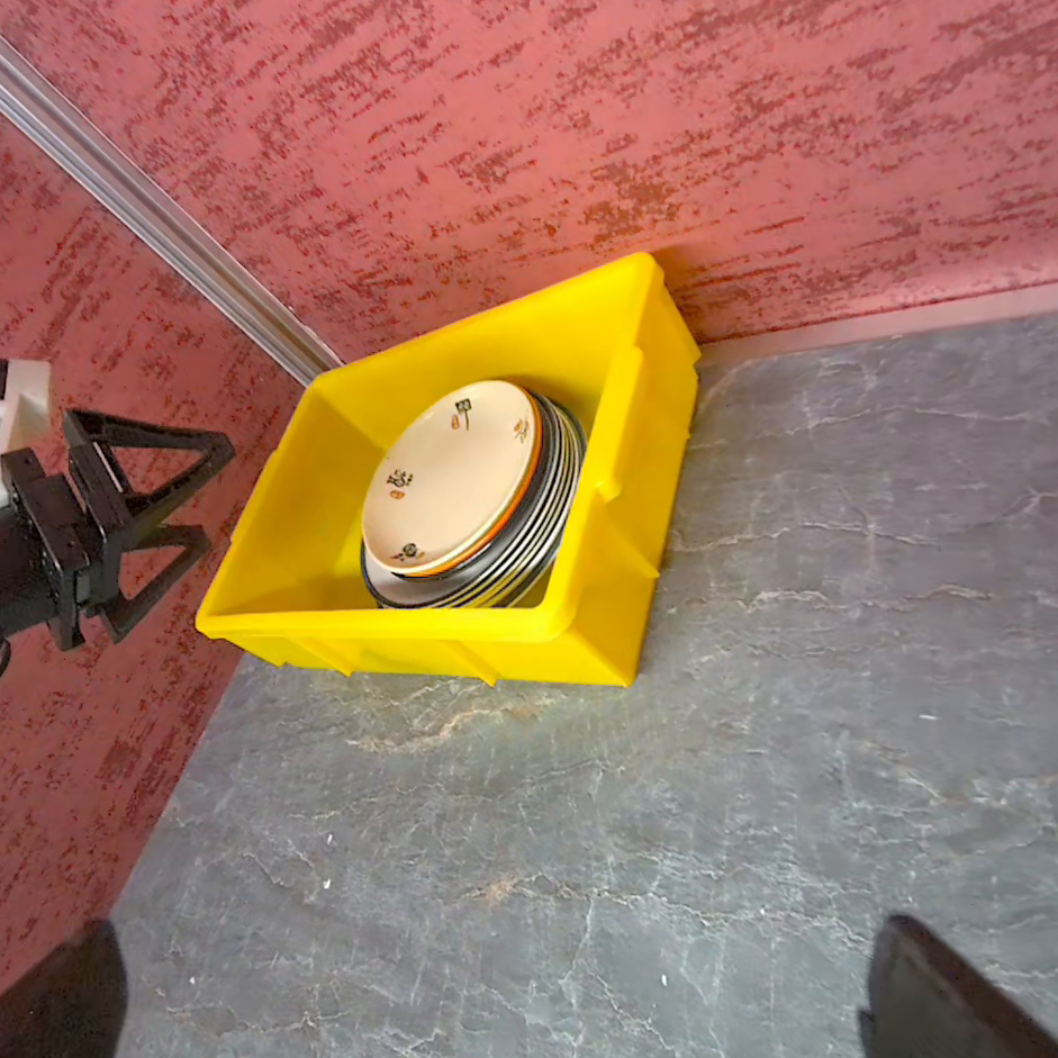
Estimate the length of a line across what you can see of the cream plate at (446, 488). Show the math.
Real size ≈ 15.3 cm
Opposite edges: (377, 563), (526, 395)
Size in pixels = sqrt((526 - 377)^2 + (563 - 395)^2) = 225 px
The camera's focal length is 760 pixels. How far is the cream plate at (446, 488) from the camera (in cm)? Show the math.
Distance from the camera = focal length * real size / size in pixels = 760 * 15.3 / 225 = 51.7 cm
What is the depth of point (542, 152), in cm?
47.7
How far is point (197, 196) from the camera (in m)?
0.68
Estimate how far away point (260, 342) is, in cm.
79.1
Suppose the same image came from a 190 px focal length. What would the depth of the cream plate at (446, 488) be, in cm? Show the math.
Distance from the camera = focal length * real size / size in pixels = 190 * 15.3 / 225 = 12.9 cm
